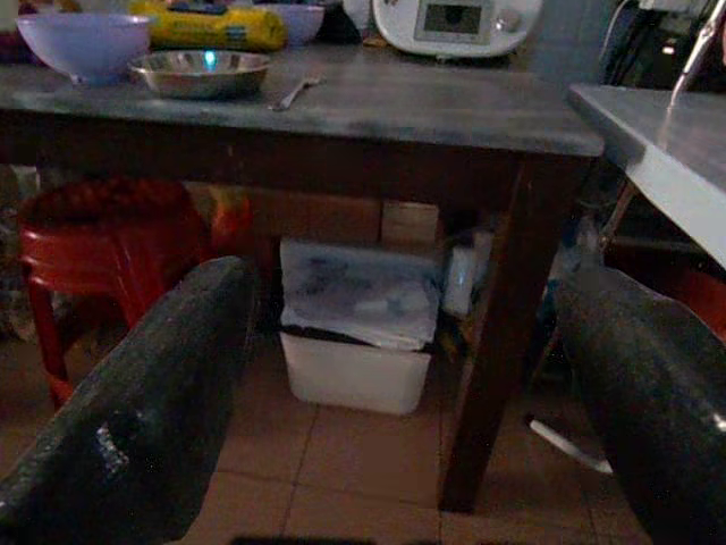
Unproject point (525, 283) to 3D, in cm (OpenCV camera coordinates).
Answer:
(19.8, 2.0, 55.5)

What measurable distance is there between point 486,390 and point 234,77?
0.523 meters

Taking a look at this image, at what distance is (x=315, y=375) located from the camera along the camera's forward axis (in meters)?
1.017

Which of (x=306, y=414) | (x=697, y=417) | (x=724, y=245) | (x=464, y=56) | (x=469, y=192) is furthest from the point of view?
(x=306, y=414)

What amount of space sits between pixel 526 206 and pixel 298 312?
1.831ft

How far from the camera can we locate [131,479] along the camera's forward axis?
0.184 feet

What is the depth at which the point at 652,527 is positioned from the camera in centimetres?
7.0

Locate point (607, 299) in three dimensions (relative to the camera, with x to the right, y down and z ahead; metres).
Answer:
(0.045, 0.006, 0.085)

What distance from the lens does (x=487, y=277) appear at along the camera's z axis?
1.939ft

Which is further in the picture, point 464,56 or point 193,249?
point 193,249

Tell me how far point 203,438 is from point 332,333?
0.863m

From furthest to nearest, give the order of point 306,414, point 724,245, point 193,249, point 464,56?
point 306,414, point 193,249, point 464,56, point 724,245

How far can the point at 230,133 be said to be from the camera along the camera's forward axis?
50.9 centimetres

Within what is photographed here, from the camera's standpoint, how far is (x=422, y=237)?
1095 millimetres

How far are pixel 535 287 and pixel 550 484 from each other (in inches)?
22.74

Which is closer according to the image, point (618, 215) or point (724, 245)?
point (724, 245)

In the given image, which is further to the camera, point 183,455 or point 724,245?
point 724,245

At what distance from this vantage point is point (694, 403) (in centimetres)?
6.1

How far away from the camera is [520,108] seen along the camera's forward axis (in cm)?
52.5

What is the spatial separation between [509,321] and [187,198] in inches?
25.47

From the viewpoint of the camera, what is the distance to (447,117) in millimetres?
479

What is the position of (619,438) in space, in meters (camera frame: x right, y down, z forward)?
(0.043, 0.029, 0.076)

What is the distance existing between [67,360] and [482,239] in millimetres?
1027
